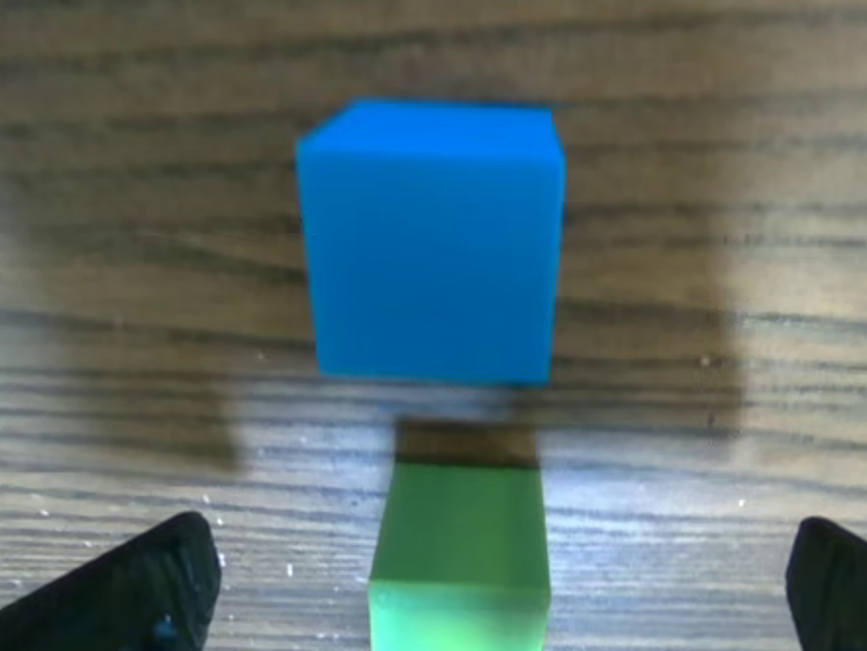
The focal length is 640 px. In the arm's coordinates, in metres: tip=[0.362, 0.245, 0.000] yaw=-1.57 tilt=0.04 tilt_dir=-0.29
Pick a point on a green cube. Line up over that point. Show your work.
Green cube: at (458, 583)
Where the gripper would land: (503, 539)
Offset right in the image ≈ -0.007 m
Offset up in the image ≈ 0.000 m
Image right, in the arm's axes = (cos(yaw), sin(yaw)) = (cos(-1.57), sin(-1.57)) = (0.001, -1.000)
Image up, in the arm's axes = (-sin(yaw), cos(yaw)) = (1.000, 0.001)
Move = offset right × image right + offset up × image up = -0.007 × (0.001, -1.000) + 0.000 × (1.000, 0.001) = (0.000, 0.007) m
New position = tip + move = (0.362, 0.245) + (0.000, 0.007) = (0.362, 0.252) m
Distance to move = √(0.000² + 0.007²) = 0.007 m
Lined up already (within 0.02 m)? 0.007 < 0.02, so yes
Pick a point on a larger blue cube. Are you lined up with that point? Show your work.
Larger blue cube: at (432, 177)
Where the gripper would land: (503, 539)
Offset right in the image ≈ -0.008 m
Offset up in the image ≈ 0.058 m
Image right, in the arm's axes = (cos(yaw), sin(yaw)) = (cos(-1.57), sin(-1.57)) = (0.001, -1.000)
Image up, in the arm's axes = (-sin(yaw), cos(yaw)) = (1.000, 0.001)
Move = offset right × image right + offset up × image up = -0.008 × (0.001, -1.000) + 0.058 × (1.000, 0.001) = (0.058, 0.008) m
New position = tip + move = (0.362, 0.245) + (0.058, 0.008) = (0.420, 0.253) m
Distance to move = √(0.058² + 0.008²) = 0.059 m
Lined up (within 0.02 m)? 0.059 ≥ 0.02, so no
